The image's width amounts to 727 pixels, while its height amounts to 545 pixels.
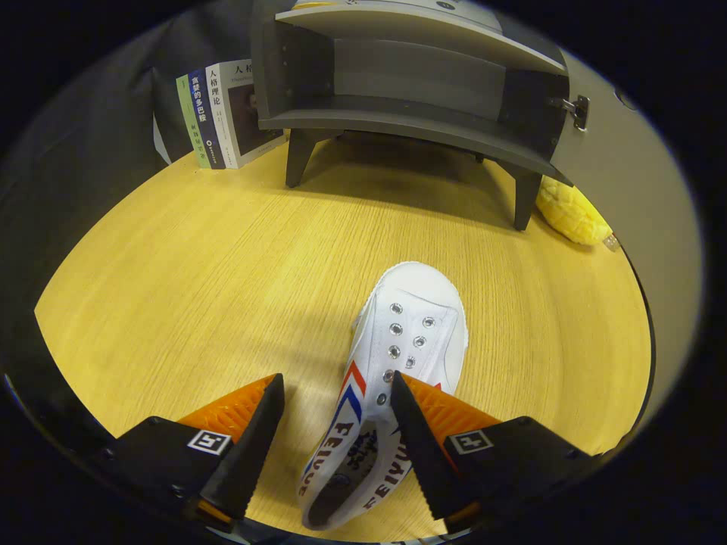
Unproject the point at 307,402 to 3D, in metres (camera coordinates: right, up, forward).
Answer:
(-0.040, -0.109, 0.156)

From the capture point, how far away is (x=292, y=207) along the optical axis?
277mm

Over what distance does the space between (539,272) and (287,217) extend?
308 mm

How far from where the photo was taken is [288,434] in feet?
0.454

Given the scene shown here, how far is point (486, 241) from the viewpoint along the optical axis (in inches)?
10.50

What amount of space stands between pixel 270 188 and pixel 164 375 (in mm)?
288

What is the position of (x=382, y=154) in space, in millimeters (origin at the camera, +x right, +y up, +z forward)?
(35, 231, 381)

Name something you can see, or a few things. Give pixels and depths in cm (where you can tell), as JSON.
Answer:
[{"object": "wooden table", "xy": [216, 288], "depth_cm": 20.4}, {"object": "grey shoe cabinet", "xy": [413, 83]}, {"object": "white canvas shoe", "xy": [409, 341], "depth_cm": 14.4}]

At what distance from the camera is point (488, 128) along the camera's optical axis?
25.5cm

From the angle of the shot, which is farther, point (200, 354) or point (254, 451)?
point (200, 354)

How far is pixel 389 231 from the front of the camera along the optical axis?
26.1cm

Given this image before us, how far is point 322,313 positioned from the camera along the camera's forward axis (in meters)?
0.199

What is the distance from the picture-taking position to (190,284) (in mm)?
204

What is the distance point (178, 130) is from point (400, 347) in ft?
3.205

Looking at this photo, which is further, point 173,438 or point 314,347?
point 314,347

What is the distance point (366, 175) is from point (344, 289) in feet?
0.698

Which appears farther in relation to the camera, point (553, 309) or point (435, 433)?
point (553, 309)

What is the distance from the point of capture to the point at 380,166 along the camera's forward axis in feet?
1.148
